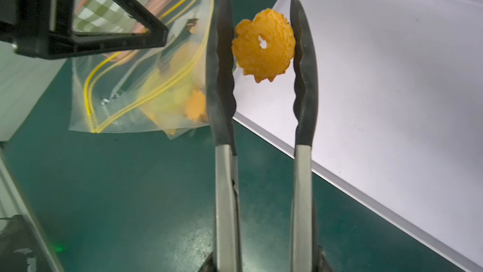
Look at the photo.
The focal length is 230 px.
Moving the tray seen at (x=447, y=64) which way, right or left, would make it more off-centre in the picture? right
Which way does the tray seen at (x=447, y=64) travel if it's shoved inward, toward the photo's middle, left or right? left
